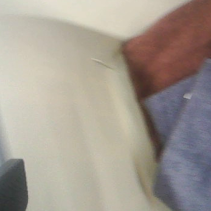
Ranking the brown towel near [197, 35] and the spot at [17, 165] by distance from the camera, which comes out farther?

That would be the brown towel near [197, 35].

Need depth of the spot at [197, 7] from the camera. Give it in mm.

It's about 317 millimeters away.

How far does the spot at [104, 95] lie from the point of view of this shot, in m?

Approximately 0.365 meters.

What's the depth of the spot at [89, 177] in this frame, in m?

It's about 0.289 meters away.

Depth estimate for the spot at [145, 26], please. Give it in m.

It's 0.348 meters away.

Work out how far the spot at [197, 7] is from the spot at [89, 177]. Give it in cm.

20.7 centimeters or so.

